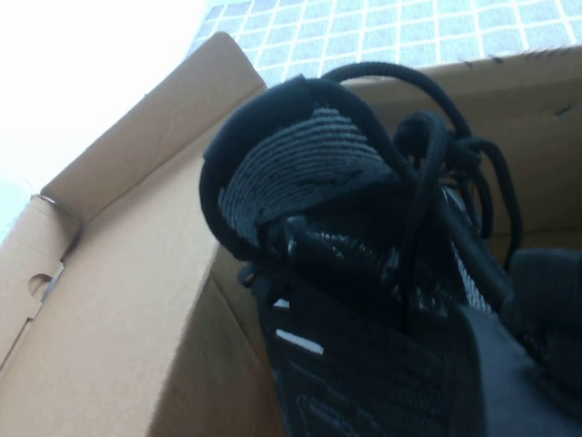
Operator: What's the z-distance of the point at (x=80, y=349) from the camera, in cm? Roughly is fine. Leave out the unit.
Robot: 27
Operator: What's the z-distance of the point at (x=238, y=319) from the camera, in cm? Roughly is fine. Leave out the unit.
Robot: 25
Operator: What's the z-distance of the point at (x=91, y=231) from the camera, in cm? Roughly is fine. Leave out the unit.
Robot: 41
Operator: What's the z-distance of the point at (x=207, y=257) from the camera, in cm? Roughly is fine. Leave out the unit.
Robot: 23
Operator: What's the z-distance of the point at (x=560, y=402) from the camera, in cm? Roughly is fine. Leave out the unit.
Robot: 7
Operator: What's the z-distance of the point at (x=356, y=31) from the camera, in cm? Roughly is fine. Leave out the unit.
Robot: 60
